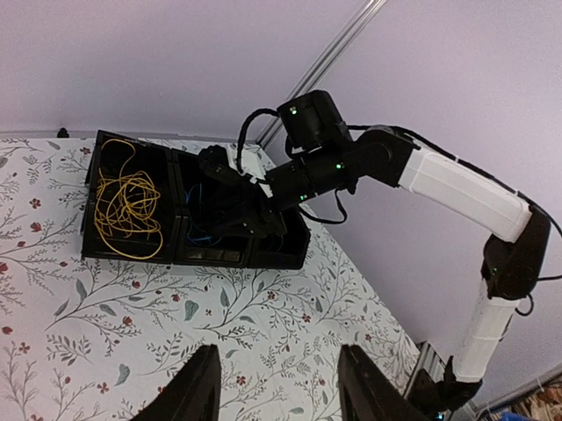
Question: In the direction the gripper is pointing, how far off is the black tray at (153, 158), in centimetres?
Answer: About 36.4 cm.

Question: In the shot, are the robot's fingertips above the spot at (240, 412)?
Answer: Yes.

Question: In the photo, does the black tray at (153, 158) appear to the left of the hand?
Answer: yes

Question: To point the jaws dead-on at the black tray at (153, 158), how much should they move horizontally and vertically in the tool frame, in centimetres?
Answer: Left 19.8 cm and down 3.2 cm.

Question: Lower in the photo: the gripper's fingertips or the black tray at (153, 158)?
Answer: The gripper's fingertips.

